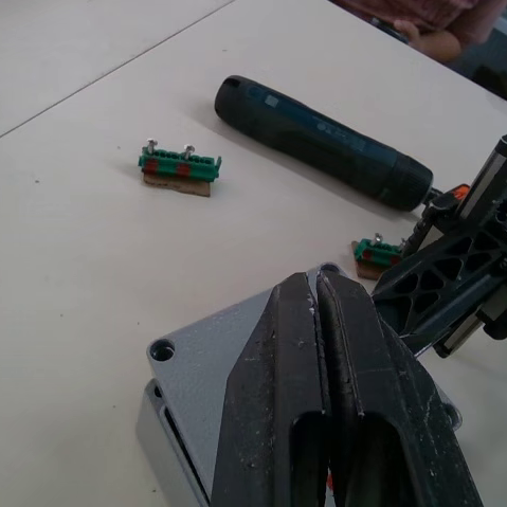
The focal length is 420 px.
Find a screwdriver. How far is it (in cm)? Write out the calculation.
Location: (265, 114)
Edges: (316, 167), (338, 122)
Span in the image = sqrt((338 - 316)^2 + (167 - 122)^2) = 50 px
True span: about 3.5 cm
Distance from the camera = focal length * true span / span in the image = 420 * 3.5 / 50 = 29.4 cm
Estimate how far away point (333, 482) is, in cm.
6.2
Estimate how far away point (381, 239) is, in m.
0.277
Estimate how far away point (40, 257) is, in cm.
20.0
